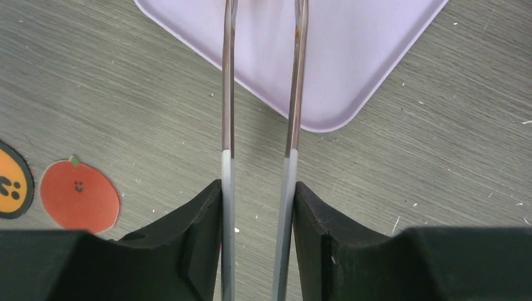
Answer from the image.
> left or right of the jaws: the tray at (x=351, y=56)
right
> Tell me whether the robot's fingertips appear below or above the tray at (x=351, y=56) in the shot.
below
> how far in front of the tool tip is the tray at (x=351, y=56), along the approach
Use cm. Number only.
12.1
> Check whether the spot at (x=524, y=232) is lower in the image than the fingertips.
yes
